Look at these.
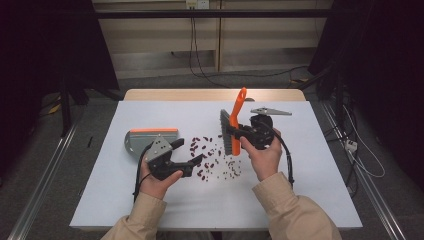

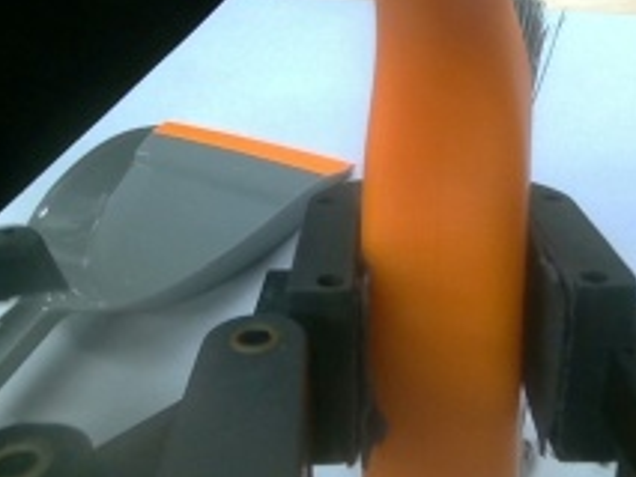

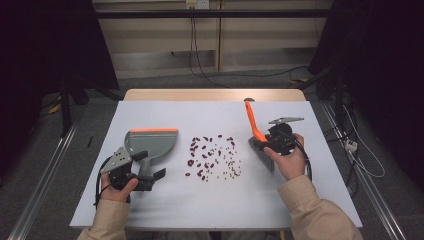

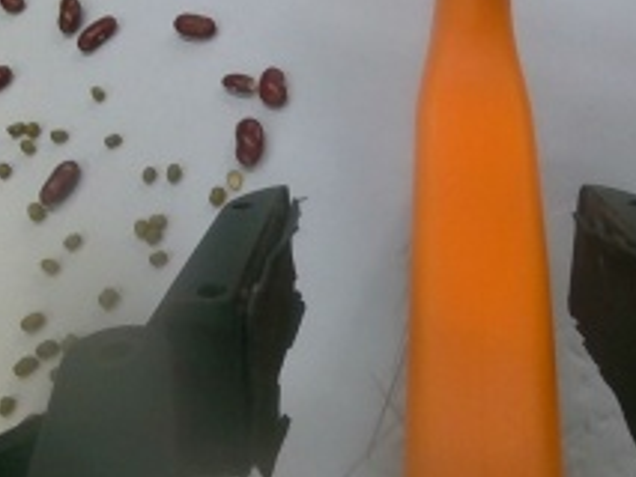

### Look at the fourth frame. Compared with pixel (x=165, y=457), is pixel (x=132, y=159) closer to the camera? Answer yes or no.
no

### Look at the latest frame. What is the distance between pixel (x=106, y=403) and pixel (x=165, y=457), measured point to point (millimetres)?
10 millimetres

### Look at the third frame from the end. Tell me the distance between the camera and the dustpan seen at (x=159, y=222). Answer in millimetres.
402 millimetres

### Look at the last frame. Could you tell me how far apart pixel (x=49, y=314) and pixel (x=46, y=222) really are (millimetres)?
30 millimetres

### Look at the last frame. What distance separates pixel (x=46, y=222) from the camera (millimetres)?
204 millimetres

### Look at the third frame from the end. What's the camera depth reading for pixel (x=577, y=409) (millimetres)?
77 millimetres

